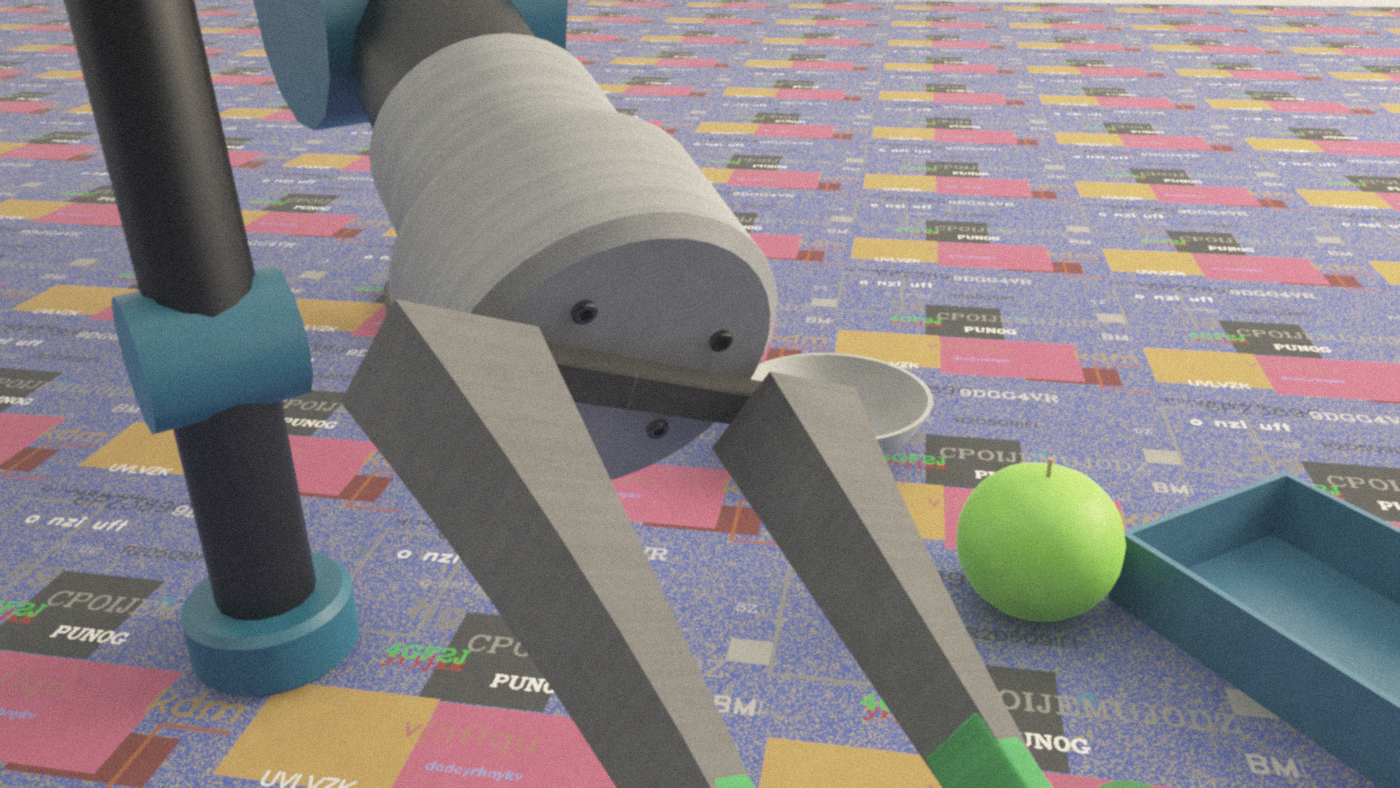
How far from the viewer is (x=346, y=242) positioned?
115.6cm

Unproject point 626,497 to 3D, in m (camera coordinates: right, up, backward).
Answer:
(-0.045, -0.064, -0.711)

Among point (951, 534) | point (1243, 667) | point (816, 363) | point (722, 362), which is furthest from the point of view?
point (816, 363)

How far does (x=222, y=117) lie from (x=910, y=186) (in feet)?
3.311

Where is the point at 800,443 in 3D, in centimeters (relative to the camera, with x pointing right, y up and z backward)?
(2.0, -1.0, -22.7)

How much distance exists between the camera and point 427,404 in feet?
0.584

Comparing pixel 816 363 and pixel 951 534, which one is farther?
pixel 816 363

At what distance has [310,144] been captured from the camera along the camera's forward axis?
151.8 cm

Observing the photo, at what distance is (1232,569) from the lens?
0.631 meters

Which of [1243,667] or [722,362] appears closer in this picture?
[722,362]

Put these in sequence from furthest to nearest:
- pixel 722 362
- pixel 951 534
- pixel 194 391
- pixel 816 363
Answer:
pixel 816 363, pixel 951 534, pixel 194 391, pixel 722 362

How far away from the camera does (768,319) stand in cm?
23.4

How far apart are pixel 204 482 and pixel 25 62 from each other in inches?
77.48

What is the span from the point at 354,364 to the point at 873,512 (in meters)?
0.739

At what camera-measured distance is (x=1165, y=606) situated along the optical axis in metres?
0.578

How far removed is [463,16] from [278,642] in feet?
1.200

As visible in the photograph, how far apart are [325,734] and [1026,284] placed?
0.730 metres

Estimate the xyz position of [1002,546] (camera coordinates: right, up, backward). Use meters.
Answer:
(0.148, -0.075, -0.563)

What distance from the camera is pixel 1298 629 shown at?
0.583 m

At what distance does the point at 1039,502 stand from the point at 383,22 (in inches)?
15.81

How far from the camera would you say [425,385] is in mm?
178

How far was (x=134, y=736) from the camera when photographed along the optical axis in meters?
0.528

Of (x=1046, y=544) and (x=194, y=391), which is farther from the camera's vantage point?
(x=1046, y=544)
